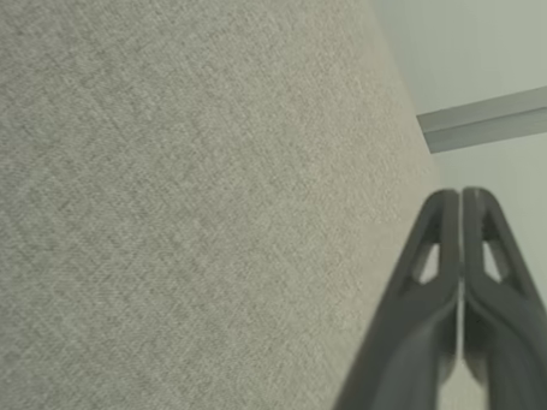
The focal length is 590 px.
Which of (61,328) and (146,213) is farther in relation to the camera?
(146,213)

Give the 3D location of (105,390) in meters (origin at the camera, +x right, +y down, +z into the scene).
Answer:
(-0.043, 0.049, 0.177)

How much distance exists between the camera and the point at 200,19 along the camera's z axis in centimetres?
23.0

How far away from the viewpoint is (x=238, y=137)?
0.238m

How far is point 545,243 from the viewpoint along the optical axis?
2.605ft

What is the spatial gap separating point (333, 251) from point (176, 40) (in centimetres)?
11.9

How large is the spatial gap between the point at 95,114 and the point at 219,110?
0.055 metres

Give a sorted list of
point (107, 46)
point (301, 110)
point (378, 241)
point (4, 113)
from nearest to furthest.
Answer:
1. point (4, 113)
2. point (107, 46)
3. point (301, 110)
4. point (378, 241)

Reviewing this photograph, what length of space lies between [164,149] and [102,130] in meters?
0.023

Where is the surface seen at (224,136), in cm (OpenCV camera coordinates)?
(-1.7, -2.5, 23.1)

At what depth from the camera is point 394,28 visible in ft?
2.357

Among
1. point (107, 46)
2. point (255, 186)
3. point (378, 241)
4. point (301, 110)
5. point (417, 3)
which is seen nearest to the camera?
point (107, 46)

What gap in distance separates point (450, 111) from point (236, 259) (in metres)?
0.605

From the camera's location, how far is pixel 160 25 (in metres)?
0.212

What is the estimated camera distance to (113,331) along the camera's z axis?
0.181 m

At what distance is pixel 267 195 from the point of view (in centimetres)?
24.7

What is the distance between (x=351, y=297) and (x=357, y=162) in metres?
0.074

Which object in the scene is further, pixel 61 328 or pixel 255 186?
pixel 255 186

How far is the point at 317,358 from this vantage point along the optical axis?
259 millimetres

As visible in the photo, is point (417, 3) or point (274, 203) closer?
point (274, 203)

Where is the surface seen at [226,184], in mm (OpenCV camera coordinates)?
(-16, -7, 228)

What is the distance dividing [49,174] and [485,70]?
25.11 inches

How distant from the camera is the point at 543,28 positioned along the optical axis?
636 mm
